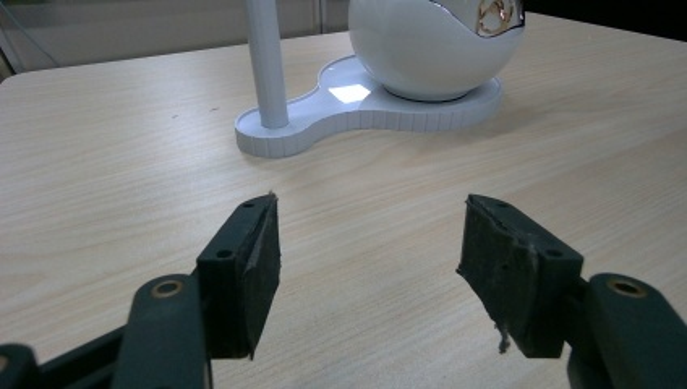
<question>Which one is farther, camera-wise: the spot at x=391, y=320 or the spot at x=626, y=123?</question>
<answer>The spot at x=626, y=123.</answer>
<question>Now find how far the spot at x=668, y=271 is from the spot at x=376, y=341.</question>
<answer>140 mm.</answer>
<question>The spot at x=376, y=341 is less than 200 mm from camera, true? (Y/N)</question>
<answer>Y.</answer>
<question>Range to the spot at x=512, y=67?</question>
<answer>400 mm.</answer>
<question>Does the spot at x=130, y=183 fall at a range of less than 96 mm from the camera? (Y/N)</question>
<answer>N.</answer>
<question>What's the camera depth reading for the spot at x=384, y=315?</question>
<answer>141 mm.</answer>
